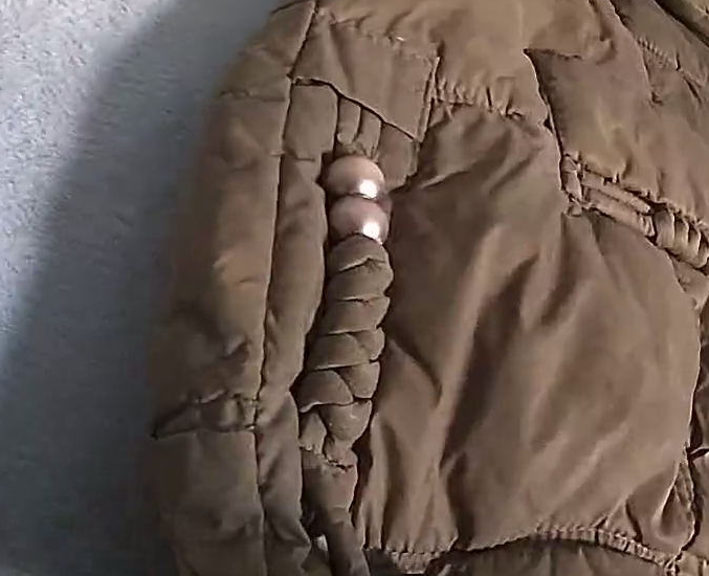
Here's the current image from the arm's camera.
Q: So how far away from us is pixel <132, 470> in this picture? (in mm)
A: 116 mm or so.
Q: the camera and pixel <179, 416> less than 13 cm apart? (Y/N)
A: Y
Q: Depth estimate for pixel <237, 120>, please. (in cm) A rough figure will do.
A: Roughly 12 cm from the viewpoint.
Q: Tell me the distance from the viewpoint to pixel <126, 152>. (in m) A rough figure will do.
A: I'd say 0.14 m.
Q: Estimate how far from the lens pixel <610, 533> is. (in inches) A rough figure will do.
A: It's roughly 4 in from the lens.
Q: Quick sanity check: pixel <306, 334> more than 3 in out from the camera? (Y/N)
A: Y
